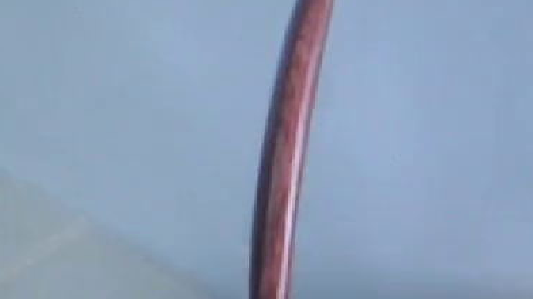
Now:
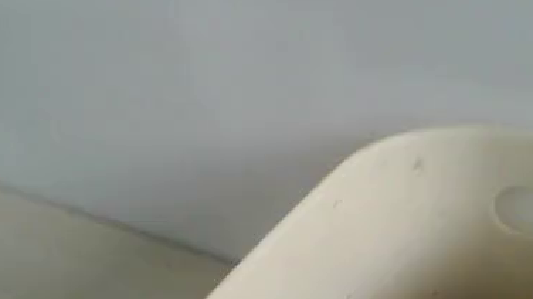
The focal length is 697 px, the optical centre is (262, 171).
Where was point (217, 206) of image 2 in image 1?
out of view
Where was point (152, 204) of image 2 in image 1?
out of view
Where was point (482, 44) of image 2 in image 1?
out of view
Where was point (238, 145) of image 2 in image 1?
[386, 281]
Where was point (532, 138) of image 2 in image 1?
out of view
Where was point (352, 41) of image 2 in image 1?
[511, 221]
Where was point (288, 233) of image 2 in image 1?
out of view
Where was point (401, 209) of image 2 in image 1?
out of view
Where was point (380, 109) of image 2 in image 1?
[529, 279]
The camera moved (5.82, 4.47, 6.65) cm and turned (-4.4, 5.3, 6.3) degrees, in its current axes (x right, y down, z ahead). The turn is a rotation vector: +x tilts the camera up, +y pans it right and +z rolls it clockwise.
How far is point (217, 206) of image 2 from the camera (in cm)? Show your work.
Match in image 1: out of view, so can't triangulate
Depth ≈ 45.0 cm
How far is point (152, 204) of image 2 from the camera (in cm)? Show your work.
Match in image 1: out of view, so can't triangulate
Depth ≈ 49.0 cm
